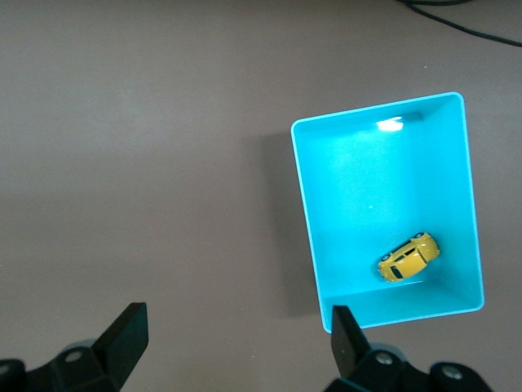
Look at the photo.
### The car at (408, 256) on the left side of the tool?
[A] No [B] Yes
A

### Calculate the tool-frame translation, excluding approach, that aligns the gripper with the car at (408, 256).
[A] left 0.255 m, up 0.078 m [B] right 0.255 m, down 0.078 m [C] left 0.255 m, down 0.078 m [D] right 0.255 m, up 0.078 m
B

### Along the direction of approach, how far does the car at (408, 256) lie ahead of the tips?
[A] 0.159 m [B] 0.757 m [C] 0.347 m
C

